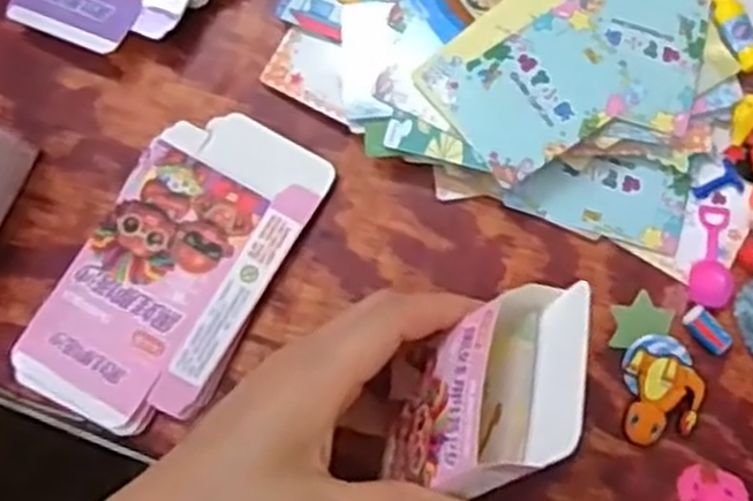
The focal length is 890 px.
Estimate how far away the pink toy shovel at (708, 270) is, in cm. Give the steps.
Opposite edges: (710, 204), (710, 311)
Actual span ≈ 5.1 cm
Apparent span = 311 - 204 = 107 px
Distance = focal length * actual span / apparent span = 890 * 5.1 / 107 = 42.4 cm
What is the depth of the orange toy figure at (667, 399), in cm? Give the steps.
Opposite edges: (646, 351), (646, 447)
Actual span ≈ 4.4 cm
Apparent span = 447 - 351 = 96 px
Distance = focal length * actual span / apparent span = 890 * 4.4 / 96 = 40.8 cm
